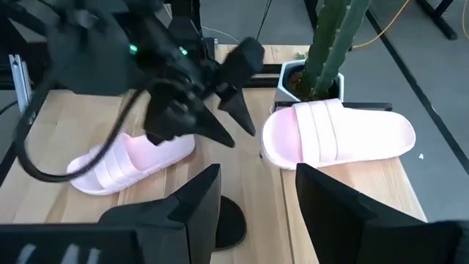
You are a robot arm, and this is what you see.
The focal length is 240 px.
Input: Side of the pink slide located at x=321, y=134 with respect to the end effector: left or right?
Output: right
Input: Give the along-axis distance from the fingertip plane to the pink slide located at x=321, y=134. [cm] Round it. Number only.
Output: 21
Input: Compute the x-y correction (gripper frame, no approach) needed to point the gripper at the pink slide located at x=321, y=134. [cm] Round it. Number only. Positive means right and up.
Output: 10, -6
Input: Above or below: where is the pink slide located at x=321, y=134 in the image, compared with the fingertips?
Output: above
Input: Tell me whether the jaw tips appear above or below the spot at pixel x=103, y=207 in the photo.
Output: above
